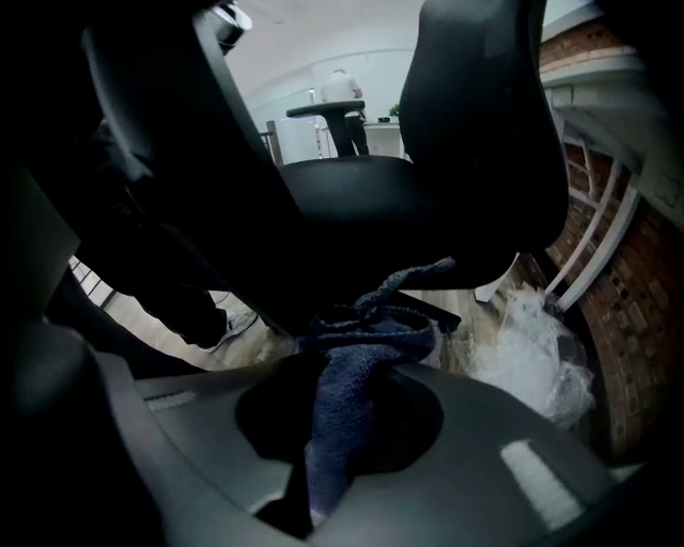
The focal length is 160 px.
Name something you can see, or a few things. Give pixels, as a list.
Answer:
- cloth [357, 363]

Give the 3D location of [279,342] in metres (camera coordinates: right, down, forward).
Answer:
(-0.238, 0.248, 0.541)

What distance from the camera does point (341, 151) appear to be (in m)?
0.440

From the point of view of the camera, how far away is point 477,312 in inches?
20.71

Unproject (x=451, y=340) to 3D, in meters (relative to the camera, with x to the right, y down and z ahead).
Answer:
(0.361, 0.224, 0.469)

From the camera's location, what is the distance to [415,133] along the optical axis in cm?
28.1

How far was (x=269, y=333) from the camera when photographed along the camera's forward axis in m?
0.569

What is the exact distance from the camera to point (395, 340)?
0.083 meters

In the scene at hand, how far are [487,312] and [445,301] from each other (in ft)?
0.624

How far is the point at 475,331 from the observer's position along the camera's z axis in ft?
1.553

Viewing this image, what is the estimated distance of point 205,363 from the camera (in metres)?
0.463

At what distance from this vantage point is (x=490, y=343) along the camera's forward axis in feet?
1.403
